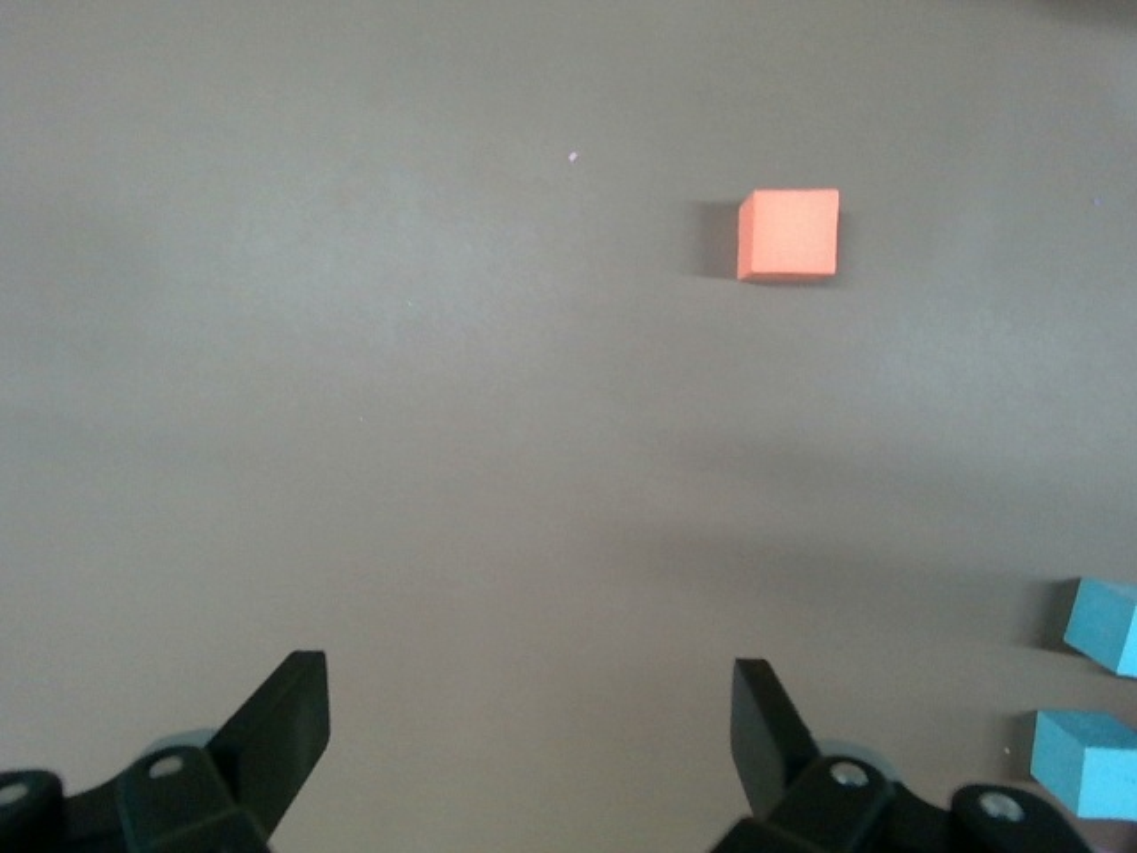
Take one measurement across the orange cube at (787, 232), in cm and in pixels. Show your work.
Actual span ≈ 6.4 cm
Endpoints: (787, 191), (787, 279)
Span in the image = 279 - 191 = 88 px
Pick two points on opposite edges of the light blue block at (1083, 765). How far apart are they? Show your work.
Actual span ≈ 8.3 cm
Endpoints: (1083, 713), (1083, 816)
Span in the image = 816 - 713 = 103 px
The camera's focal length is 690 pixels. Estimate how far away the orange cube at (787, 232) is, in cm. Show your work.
Depth = focal length · actual span / span in the image = 690 · 6.4 / 88 = 50.2 cm
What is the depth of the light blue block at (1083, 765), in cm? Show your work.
Depth = focal length · actual span / span in the image = 690 · 8.3 / 103 = 55.6 cm
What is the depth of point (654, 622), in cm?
60.5
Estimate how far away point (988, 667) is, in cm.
60.0
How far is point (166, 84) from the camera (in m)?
0.566
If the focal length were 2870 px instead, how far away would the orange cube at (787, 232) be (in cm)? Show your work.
Depth = focal length · actual span / span in the image = 2870 · 6.4 / 88 = 208.7 cm
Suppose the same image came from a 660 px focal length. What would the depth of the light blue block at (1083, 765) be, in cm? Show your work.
Depth = focal length · actual span / span in the image = 660 · 8.3 / 103 = 53.2 cm
